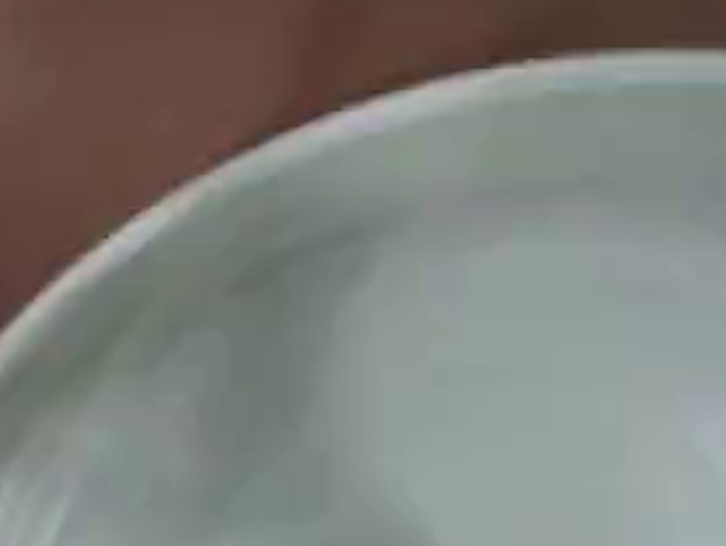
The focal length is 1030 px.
Query: Is pixel (128, 351) at less than 20 centimetres from the camera? Write 1 for yes and 0 for no.
Result: 1
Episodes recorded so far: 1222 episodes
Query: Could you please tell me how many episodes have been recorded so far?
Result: 1222 episodes.
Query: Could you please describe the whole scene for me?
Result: A pale grey-green, smooth object with a curved rim, resembling a plate or bowl, fills most of the view. Behind it is a plain reddish-brown background. The picture is blurry, with soft shadows and highlights across the pale surface.
Query: Range to the point seen at (480, 544)?
Result: Its depth is about 15.0 centimetres.
Query: If I'm looking through this camera, how far away is pixel (502, 208)?
Result: 13.8 centimetres or so.
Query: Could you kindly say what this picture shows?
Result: It shows a blurry close-up of part of a pale, round-rimmed object, like a plate or bowl, against a brown background.
Query: What is the direct line distance between the point seen at (480, 544) and pixel (454, 396)?
Result: About 2.3 centimetres.
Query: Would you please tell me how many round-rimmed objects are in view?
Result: One.
